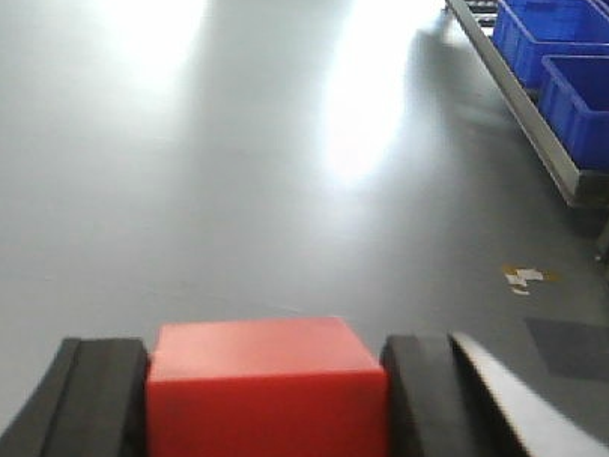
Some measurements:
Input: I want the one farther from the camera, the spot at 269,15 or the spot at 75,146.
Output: the spot at 269,15
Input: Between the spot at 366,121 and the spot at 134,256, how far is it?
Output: about 1.04 m
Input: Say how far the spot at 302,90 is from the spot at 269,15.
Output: about 0.66 m
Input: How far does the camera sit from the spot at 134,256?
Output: about 1.65 m
